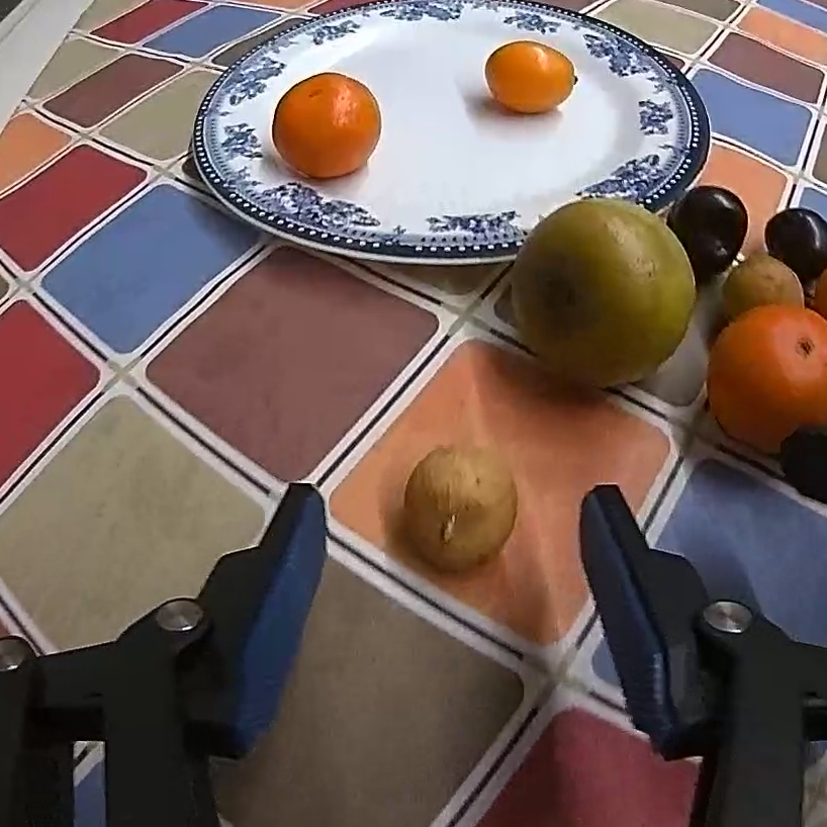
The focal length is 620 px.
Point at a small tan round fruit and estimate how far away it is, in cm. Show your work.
Location: (461, 491)
Opposite edges: (403, 508), (517, 508)
Size in pixels = 517 − 403 = 114 px
Real size ≈ 2.5 cm
Depth = focal length × real size / size in pixels = 620 × 2.5 / 114 = 13.6 cm
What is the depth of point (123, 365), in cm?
17.6
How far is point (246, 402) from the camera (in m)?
0.169
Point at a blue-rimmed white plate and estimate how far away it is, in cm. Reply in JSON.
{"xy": [461, 176], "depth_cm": 22.5}
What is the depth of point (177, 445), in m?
0.160
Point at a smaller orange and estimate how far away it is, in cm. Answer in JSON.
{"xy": [327, 121], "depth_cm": 20.4}
